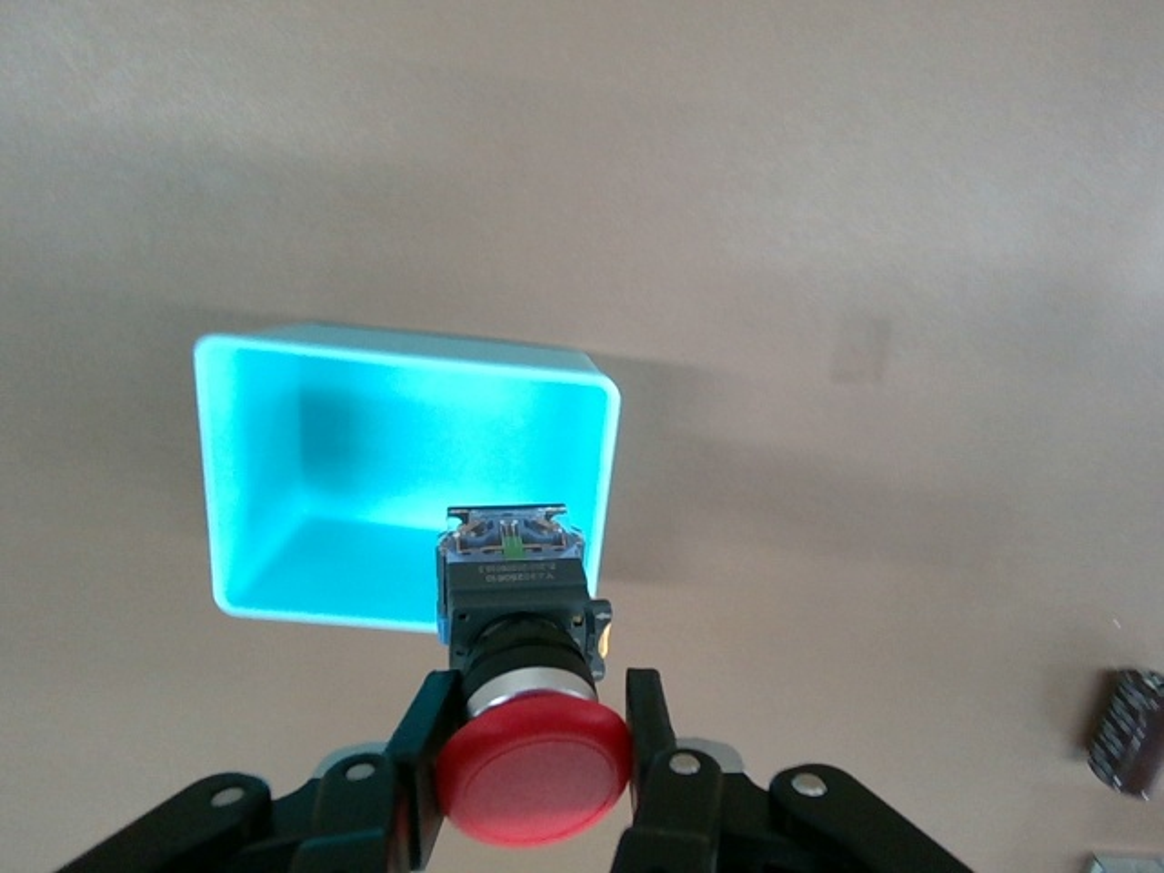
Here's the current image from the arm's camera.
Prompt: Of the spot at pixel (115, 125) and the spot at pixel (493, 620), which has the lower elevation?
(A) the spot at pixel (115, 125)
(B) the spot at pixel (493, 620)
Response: (A)

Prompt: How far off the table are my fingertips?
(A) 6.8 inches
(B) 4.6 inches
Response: (A)

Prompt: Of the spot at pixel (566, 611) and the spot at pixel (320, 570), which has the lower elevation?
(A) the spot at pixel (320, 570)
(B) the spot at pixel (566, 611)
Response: (A)

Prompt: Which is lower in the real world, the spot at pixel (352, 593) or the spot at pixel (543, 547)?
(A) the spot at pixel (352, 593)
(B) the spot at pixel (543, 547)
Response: (A)

